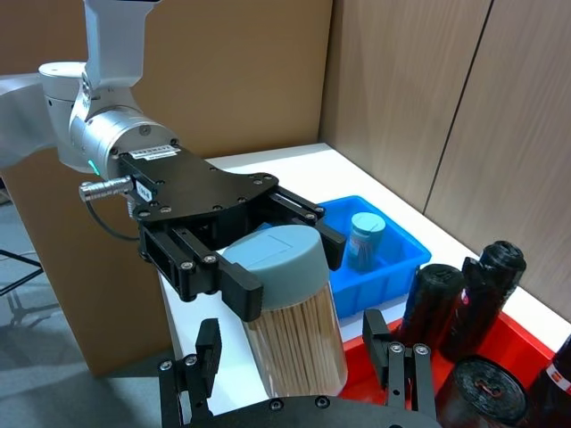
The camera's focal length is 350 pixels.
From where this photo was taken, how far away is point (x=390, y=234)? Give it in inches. 20.9 inches
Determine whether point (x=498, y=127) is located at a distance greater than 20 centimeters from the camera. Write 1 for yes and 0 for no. 1
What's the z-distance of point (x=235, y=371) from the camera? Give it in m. 0.399 meters
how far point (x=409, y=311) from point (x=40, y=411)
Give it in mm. 1089 millimeters
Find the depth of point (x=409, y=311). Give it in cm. 32.2 centimeters
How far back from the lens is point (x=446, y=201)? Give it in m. 0.633 meters
